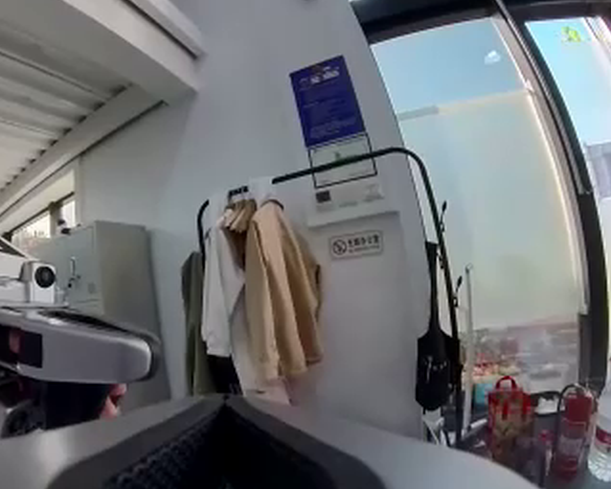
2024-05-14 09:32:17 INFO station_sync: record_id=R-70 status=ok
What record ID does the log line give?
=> The record ID in the log line is R-70.
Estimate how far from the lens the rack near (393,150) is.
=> Maybe 3.8 feet.
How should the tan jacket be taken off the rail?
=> Lift it by its hanger so the hook clears the rail, rather than pulling on the sleeve.
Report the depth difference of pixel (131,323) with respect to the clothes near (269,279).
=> About 1.5 feet further away.
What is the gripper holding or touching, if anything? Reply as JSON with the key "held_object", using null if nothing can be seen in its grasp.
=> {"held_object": null}
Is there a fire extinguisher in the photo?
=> Yes, there is a red fire extinguisher near the window.
